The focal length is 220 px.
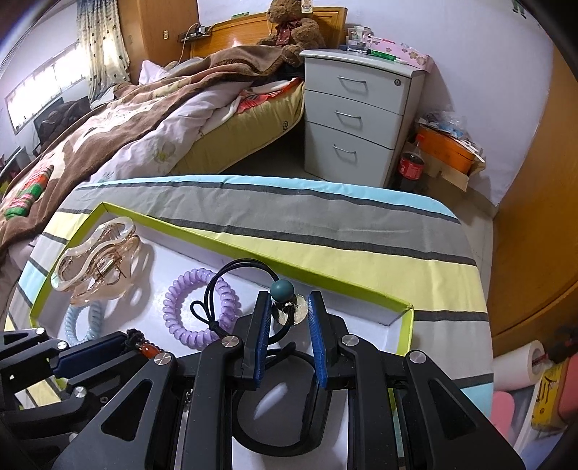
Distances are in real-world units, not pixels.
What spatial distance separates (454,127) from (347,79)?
534 mm

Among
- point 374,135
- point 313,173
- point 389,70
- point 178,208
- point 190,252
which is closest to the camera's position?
point 190,252

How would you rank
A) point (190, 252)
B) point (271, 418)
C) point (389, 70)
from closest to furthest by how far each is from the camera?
point (271, 418), point (190, 252), point (389, 70)

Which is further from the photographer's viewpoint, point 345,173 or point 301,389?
point 345,173

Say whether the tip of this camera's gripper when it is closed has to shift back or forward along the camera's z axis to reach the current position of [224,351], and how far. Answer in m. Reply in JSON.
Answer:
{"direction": "back", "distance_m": 0.059}

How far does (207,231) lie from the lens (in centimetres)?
17.7

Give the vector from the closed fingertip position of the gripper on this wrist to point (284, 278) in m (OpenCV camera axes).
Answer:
(-0.003, -0.015, 0.000)

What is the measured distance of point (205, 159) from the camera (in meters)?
0.610

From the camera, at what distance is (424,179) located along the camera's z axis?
0.841 metres

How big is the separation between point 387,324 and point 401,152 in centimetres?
87.5

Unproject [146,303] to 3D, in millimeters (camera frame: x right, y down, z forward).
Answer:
(-104, 45, 136)

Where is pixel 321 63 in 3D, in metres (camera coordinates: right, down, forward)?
(0.117, -0.621, 0.581)

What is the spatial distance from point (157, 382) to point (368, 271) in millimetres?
143

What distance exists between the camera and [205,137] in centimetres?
57.7

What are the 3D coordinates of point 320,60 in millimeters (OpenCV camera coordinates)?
(115, -631, 571)

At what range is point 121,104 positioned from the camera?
878mm

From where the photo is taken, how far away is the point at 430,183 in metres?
0.830

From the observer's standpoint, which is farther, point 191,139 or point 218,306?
point 191,139

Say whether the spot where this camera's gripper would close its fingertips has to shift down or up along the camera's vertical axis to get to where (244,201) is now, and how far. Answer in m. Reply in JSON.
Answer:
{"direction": "up", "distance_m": 0.074}

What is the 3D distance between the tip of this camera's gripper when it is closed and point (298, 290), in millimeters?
10

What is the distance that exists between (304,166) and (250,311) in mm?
968

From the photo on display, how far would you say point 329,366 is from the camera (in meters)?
0.069

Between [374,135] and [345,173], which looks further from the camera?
[345,173]

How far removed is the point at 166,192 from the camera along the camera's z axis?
8.28 inches

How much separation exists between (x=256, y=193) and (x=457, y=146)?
36.51 inches

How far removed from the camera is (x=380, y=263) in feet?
0.510

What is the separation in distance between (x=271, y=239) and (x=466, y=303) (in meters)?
0.167
